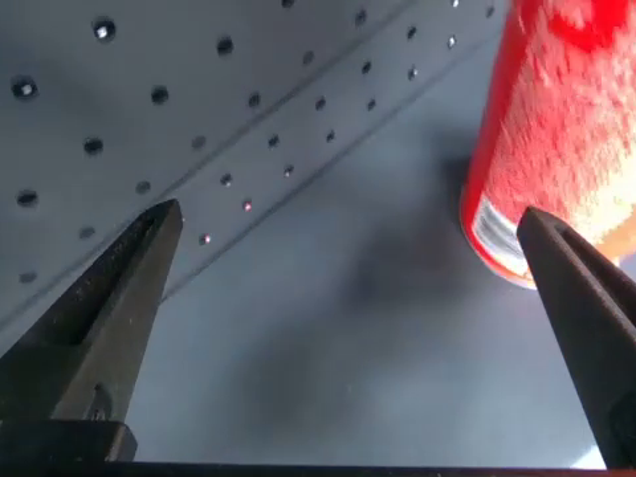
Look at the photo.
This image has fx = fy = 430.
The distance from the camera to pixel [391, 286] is 18.3 centimetres.
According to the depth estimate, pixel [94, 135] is 13.5 centimetres from the camera.
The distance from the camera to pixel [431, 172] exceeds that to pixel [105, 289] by 10.7 centimetres.
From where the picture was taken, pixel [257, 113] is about 16.9 centimetres away.
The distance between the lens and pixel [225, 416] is 17.7 centimetres.
